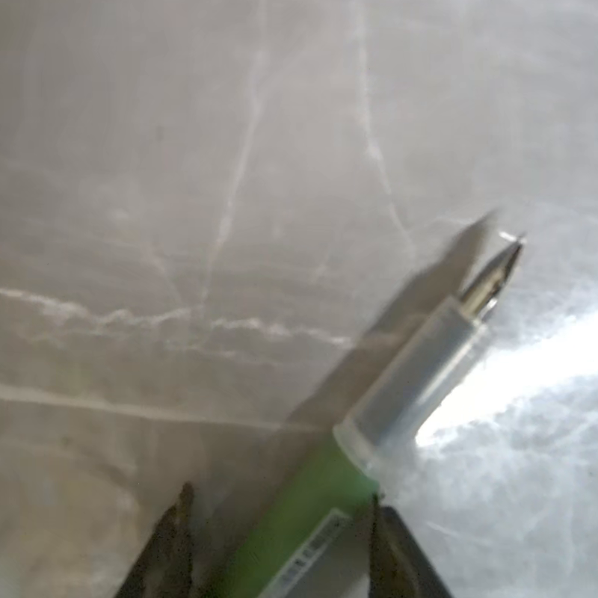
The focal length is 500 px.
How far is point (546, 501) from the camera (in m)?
0.098
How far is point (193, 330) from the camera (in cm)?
9.2
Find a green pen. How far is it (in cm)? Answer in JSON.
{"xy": [330, 492], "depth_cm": 8.8}
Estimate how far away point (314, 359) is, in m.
0.093
